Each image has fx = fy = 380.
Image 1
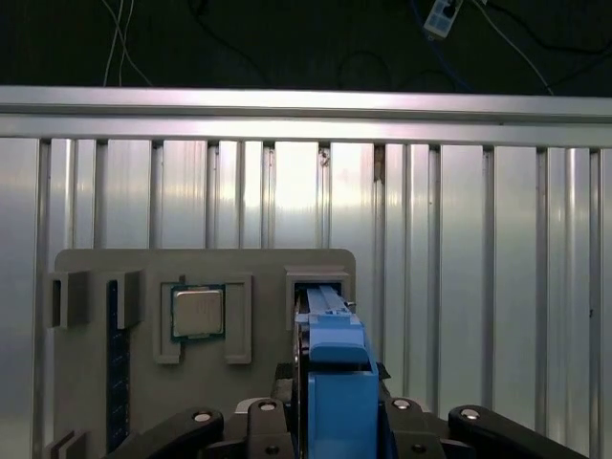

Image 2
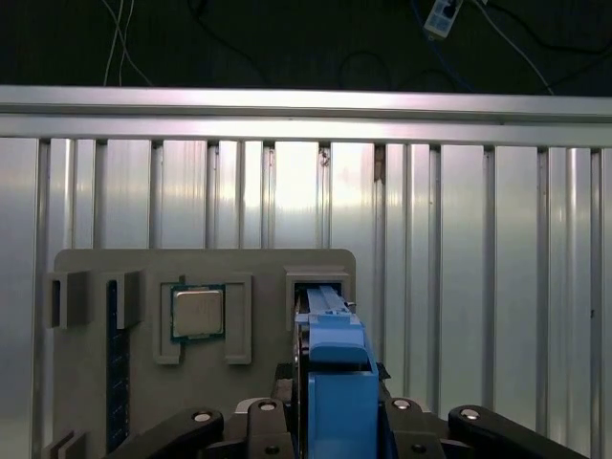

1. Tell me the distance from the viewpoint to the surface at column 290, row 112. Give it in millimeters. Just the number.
274
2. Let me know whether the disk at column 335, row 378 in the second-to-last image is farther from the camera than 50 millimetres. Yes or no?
yes
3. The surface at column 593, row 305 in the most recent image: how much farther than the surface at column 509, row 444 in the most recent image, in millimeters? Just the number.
181
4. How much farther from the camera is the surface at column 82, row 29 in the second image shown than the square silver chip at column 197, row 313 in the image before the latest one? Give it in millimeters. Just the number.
857
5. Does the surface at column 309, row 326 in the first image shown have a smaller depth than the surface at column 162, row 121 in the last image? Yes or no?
yes
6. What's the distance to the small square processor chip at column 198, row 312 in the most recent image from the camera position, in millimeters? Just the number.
250
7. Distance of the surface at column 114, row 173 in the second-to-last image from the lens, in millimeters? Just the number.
271
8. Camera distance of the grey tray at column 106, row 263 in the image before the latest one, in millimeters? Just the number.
259
